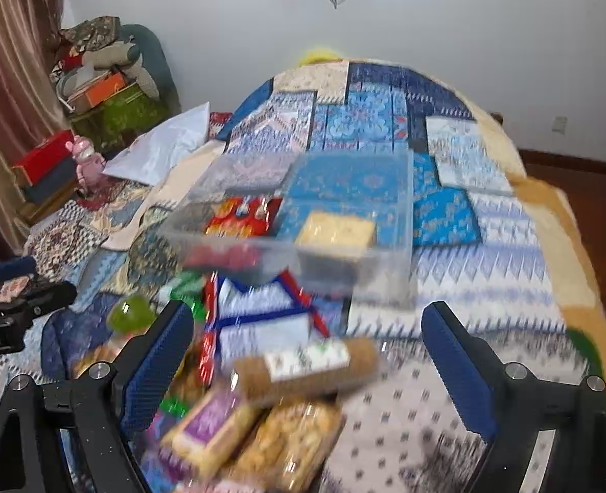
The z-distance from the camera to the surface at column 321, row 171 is 18.4 inches.
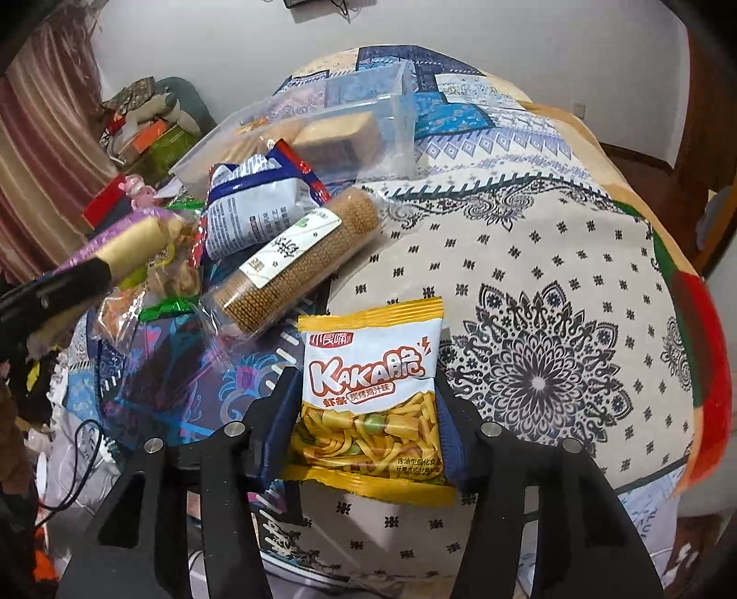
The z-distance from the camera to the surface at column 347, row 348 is 4.4 inches.
